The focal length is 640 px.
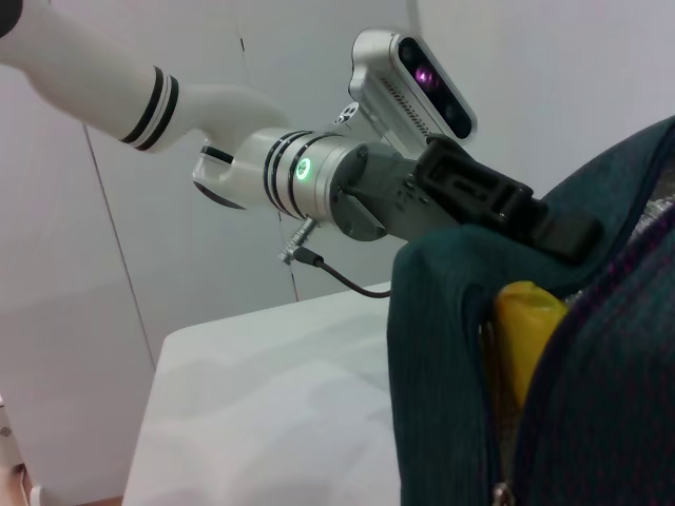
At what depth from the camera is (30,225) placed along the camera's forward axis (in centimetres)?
146.0

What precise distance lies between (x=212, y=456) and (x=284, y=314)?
28.9 centimetres

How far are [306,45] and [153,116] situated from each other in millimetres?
1005

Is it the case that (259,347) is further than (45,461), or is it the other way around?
(45,461)

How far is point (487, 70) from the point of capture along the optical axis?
3.571ft

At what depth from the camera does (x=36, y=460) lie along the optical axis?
64.38 inches

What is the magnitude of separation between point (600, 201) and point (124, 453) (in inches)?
63.66

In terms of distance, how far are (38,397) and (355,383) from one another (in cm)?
131.6

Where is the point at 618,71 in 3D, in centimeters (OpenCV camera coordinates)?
(32.3, -21.8, 76.0)

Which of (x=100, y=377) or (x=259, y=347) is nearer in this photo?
(x=259, y=347)

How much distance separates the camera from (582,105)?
0.845 meters

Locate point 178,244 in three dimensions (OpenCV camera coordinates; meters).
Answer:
(-0.393, -0.028, 1.519)

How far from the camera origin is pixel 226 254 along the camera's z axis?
1.540 m

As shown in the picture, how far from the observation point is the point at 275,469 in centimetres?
43.1

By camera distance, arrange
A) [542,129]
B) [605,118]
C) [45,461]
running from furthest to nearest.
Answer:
[45,461] > [542,129] > [605,118]

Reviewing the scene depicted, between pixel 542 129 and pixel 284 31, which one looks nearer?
pixel 542 129

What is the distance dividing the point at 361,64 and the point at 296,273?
108.7 centimetres

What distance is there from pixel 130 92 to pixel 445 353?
0.329 metres

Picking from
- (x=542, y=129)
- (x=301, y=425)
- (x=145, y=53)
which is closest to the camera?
(x=301, y=425)

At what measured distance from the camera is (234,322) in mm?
736

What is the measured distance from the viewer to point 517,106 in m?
1.016

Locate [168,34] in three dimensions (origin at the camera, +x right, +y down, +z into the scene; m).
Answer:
(-0.376, -0.473, 1.374)

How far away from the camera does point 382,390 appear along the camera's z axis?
0.521m
